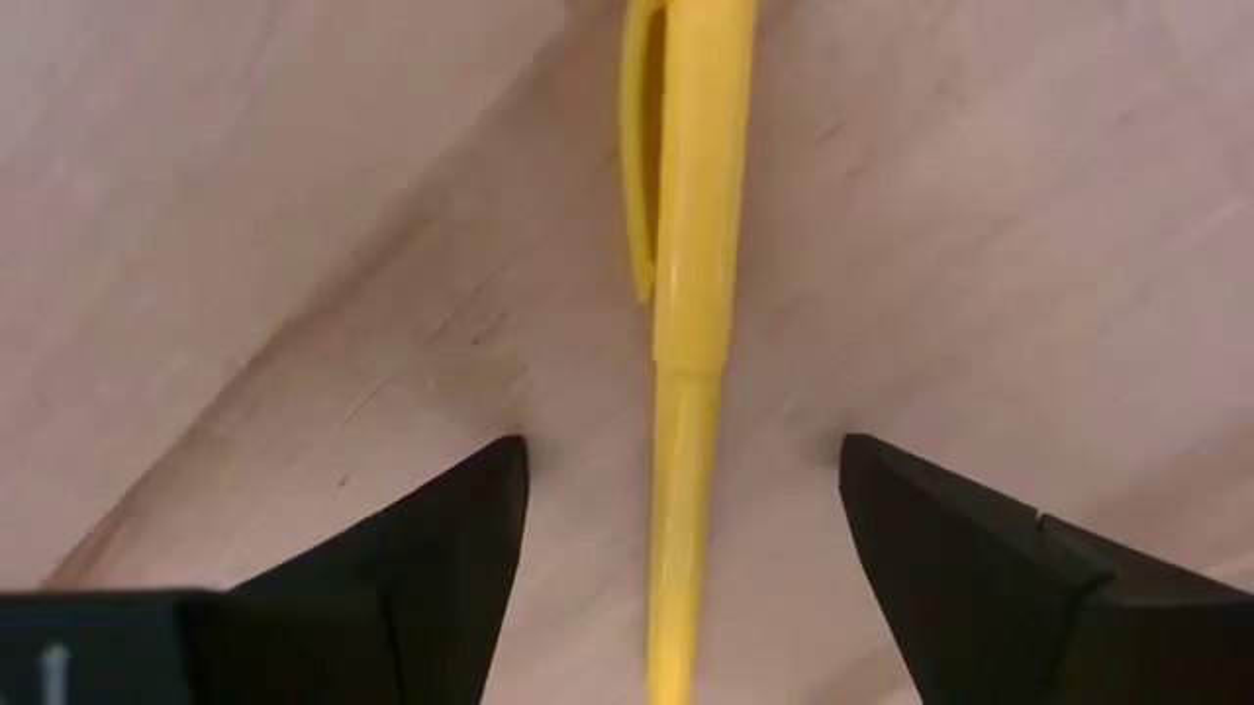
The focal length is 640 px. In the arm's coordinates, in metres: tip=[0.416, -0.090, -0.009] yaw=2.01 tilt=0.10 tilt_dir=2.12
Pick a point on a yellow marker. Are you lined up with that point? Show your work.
Yellow marker: at (686, 333)
Going straight down, the gripper lands at: (690, 468)
Error right in the picture: about -0.003 m
Error up in the picture: about 0.027 m
Picture right, in the arm's axes = (cos(yaw), sin(yaw)) = (cos(2.01), sin(2.01)) = (-0.425, 0.905)
Picture up, in the arm's axes = (-sin(yaw), cos(yaw)) = (-0.905, -0.425)
Move = error right * picture right + error up * picture up = -0.003 * (-0.425, 0.905) + 0.027 * (-0.905, -0.425) = (-0.023, -0.014) m
Goal = tip + move = (0.416, -0.090) + (-0.023, -0.014) = (0.393, -0.104) m
Distance to move = sqrt((-0.023)^2 + (-0.014)^2) = 0.027 m
Lined up (within 0.02 m)? 0.027 >= 0.02, so no
